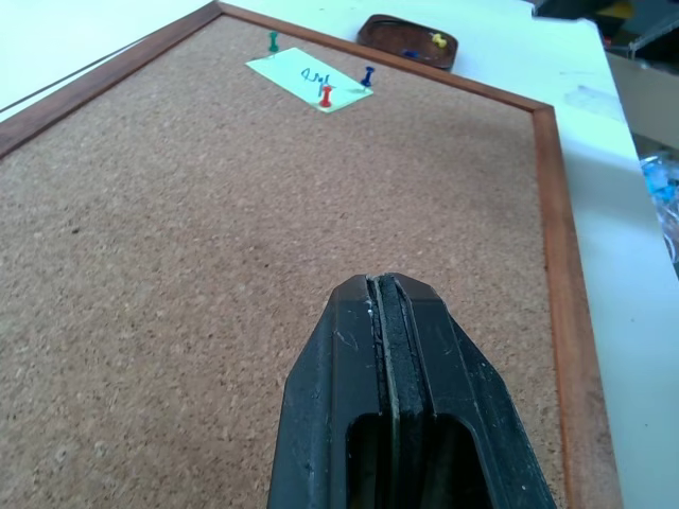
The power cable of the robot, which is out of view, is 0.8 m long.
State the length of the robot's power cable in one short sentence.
The robot's power cable is 0.8 m long.
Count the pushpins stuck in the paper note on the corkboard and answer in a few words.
Three pushpins.
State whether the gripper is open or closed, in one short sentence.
The gripper is closed.
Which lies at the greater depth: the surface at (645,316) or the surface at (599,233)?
I'd go with the surface at (599,233).
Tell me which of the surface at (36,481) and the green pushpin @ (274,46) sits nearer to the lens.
The surface at (36,481) is closer.
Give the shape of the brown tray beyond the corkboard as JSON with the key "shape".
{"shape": "rounded rectangle"}
